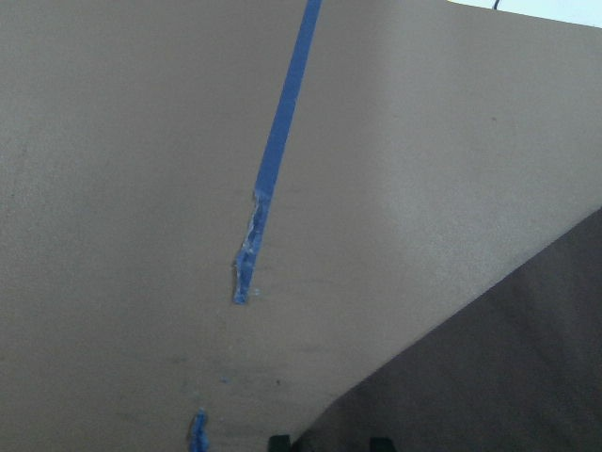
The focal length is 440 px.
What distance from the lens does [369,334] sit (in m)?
0.184

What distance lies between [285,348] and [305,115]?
5.28 inches

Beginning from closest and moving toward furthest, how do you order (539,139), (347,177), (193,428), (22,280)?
(193,428) < (22,280) < (347,177) < (539,139)

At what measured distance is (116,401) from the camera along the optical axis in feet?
0.535

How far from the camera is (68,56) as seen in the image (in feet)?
0.857

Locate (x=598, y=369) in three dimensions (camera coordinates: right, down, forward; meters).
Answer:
(0.125, 0.059, 0.183)

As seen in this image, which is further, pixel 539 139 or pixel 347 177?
pixel 539 139

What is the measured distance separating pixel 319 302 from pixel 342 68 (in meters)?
0.158

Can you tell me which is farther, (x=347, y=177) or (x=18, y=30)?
(x=18, y=30)

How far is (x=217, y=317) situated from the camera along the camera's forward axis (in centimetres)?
18.3

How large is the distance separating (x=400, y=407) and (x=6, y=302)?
0.542ft

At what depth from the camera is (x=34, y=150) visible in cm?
22.2

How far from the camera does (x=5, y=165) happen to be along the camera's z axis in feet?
0.709

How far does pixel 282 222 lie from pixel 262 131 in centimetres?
6.0

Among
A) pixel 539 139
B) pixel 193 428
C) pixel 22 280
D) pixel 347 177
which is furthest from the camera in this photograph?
pixel 539 139

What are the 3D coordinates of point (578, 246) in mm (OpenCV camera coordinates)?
(137, 9, 216)

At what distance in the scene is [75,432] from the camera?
0.514ft

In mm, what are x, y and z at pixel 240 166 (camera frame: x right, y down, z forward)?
(-32, -32, 226)

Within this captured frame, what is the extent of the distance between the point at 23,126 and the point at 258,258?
0.483 feet

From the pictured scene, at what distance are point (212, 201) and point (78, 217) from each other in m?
0.061

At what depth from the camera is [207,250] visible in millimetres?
199

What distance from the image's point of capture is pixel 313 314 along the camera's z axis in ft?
0.614

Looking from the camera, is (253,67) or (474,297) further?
(253,67)
